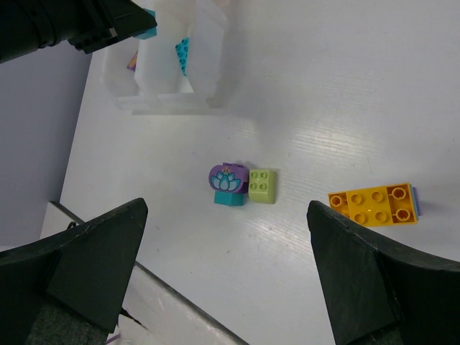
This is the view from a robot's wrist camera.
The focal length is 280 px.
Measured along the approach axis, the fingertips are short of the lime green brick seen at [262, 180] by 16.0cm.
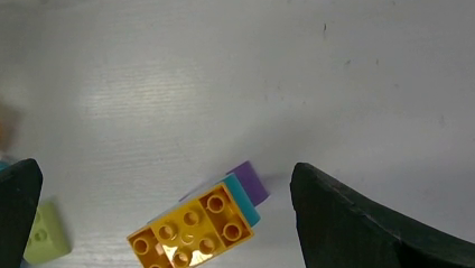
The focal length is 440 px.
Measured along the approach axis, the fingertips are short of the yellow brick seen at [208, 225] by 2.3cm.
